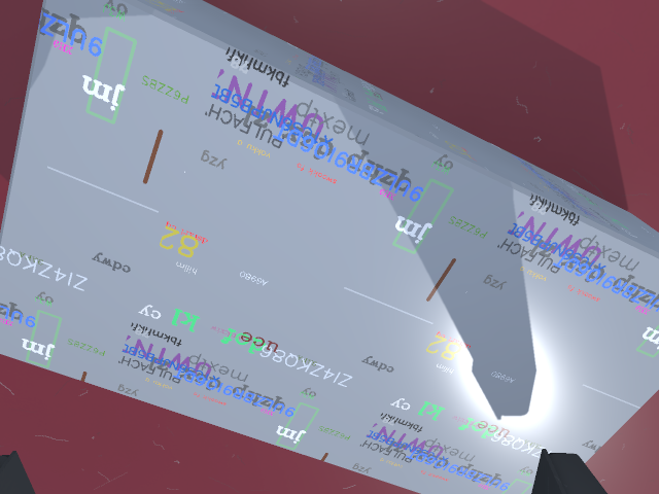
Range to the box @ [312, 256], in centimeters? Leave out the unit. 8.5
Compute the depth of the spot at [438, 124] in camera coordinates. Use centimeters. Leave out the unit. 10.3
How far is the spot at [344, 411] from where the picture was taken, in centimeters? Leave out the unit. 10.1
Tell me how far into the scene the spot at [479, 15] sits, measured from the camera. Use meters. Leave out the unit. 0.106
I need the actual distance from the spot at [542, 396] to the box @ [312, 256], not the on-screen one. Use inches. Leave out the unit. 2.2
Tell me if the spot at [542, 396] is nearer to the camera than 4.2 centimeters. no
